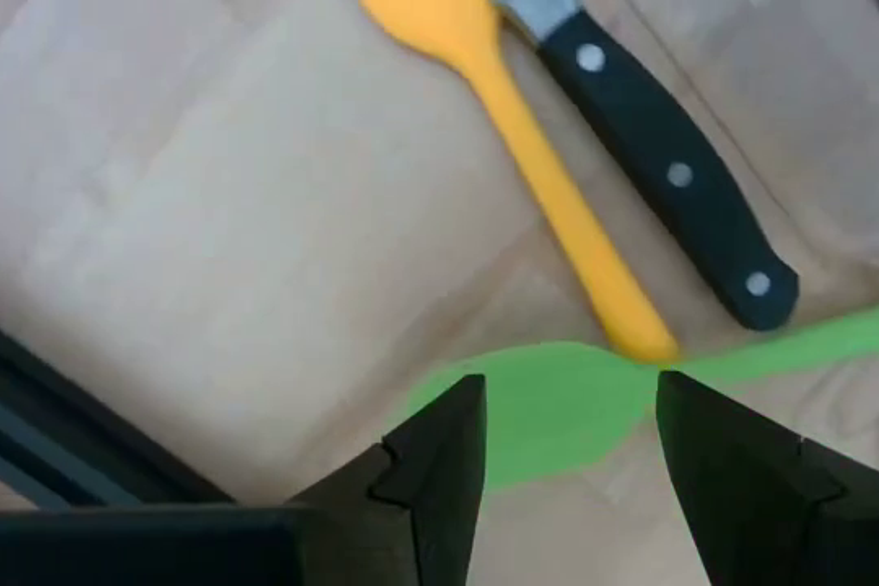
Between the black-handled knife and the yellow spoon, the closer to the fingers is the black-handled knife.
